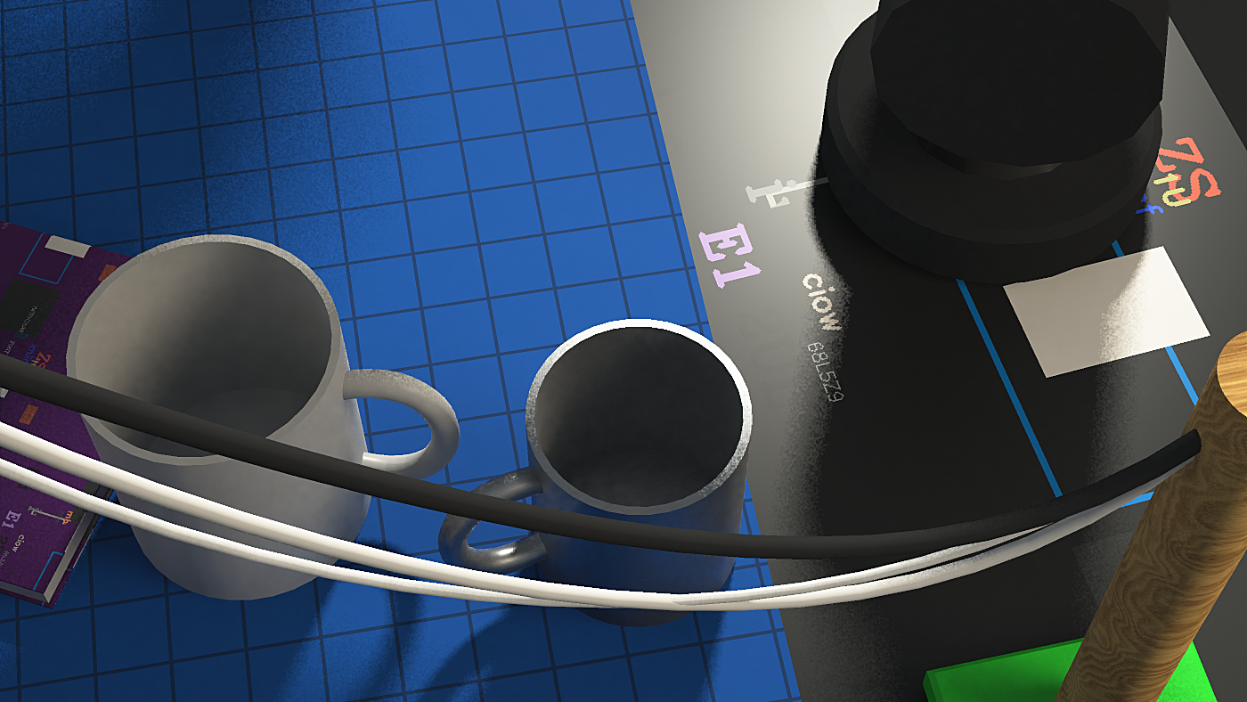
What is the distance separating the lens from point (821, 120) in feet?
2.765

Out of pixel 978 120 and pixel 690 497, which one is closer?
pixel 690 497

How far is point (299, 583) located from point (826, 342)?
223 millimetres

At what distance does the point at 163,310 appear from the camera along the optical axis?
27.87 inches

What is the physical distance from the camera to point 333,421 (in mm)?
671

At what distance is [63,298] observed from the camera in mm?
777

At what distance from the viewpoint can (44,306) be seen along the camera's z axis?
30.51 inches

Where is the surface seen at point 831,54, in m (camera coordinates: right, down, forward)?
(0.089, -0.127, 0.862)

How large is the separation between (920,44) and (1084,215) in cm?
11.6

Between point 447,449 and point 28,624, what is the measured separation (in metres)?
0.166

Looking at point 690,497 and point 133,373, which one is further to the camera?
point 133,373

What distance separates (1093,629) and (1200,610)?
0.051m

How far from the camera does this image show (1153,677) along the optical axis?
2.000ft

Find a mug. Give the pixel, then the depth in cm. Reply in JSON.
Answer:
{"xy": [629, 449], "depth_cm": 75.3}

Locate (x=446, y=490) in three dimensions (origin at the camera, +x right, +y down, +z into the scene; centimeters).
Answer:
(-3.9, 3.1, 44.4)

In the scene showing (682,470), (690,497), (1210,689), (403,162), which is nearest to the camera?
(690,497)

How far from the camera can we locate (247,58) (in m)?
0.859

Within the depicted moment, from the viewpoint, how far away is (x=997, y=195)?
0.779 m
